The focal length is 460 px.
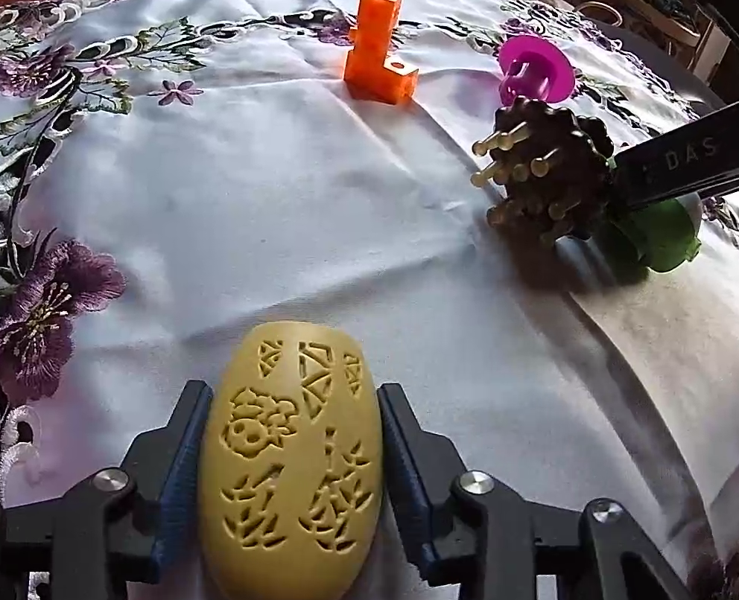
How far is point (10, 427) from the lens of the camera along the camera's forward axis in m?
0.10

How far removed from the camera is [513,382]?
0.15 metres

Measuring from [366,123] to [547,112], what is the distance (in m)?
0.10

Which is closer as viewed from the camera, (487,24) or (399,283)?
(399,283)

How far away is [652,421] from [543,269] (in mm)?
78

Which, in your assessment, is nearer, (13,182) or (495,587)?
(495,587)

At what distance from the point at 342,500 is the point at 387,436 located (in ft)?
0.07

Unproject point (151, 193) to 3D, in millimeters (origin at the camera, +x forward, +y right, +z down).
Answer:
(161, -84, -41)

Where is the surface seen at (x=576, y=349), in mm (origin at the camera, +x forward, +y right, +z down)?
(161, 79, 19)

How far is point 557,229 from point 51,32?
14.51 inches

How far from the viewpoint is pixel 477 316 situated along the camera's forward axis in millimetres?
161

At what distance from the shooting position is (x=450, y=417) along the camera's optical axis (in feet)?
0.44

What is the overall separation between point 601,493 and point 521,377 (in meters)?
0.05

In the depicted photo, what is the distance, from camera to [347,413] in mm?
101

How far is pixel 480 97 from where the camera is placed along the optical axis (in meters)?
0.27

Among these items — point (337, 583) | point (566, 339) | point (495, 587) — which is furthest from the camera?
point (566, 339)

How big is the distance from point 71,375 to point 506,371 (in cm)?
13.8

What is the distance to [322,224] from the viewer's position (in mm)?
172

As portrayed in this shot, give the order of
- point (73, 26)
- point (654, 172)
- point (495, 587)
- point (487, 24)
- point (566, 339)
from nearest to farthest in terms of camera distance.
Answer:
point (495, 587) → point (654, 172) → point (566, 339) → point (73, 26) → point (487, 24)

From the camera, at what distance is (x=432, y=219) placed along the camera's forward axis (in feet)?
0.61

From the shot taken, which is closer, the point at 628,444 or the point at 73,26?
the point at 628,444

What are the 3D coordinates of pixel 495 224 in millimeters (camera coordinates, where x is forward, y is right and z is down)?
(193, 56, -32)

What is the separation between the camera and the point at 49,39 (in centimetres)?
23.6
